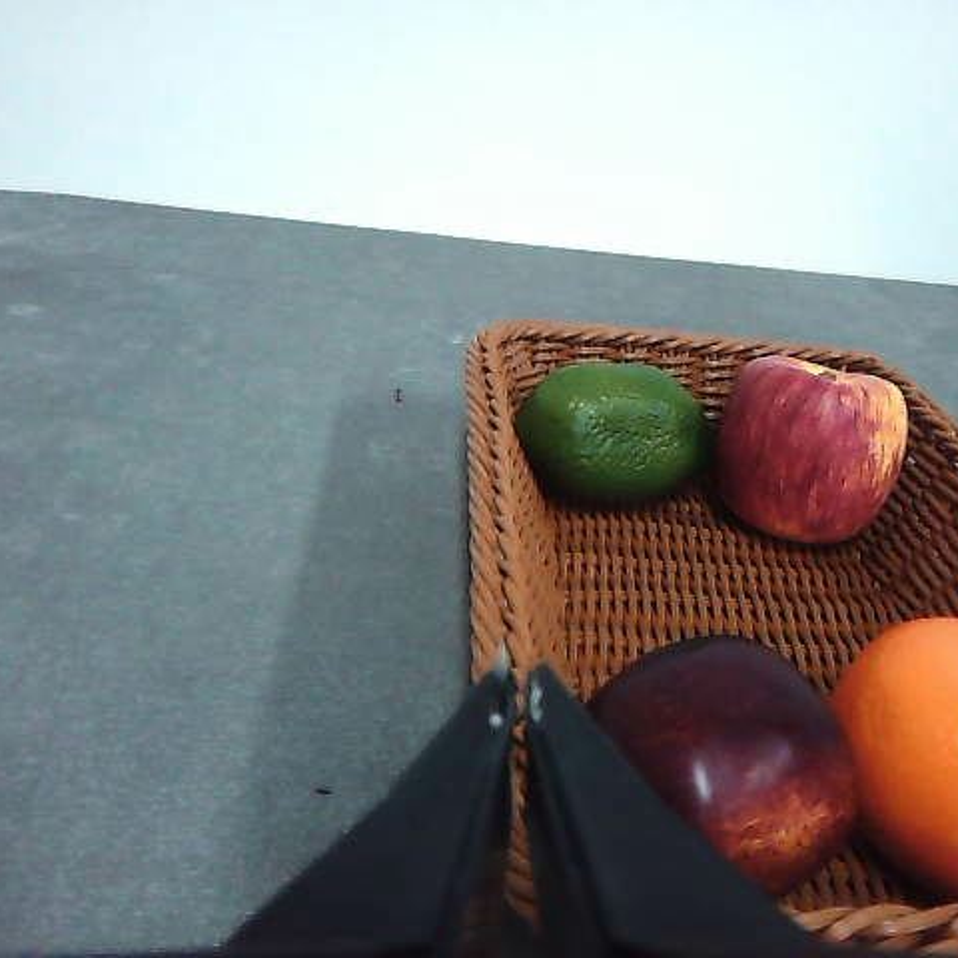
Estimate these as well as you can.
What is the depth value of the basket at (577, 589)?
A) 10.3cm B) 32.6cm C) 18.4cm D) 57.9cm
B) 32.6cm
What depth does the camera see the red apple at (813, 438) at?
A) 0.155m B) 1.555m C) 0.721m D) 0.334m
D) 0.334m
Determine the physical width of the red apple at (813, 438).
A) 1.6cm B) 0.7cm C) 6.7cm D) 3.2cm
C) 6.7cm
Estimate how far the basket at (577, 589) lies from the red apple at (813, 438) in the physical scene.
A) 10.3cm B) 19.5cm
A) 10.3cm
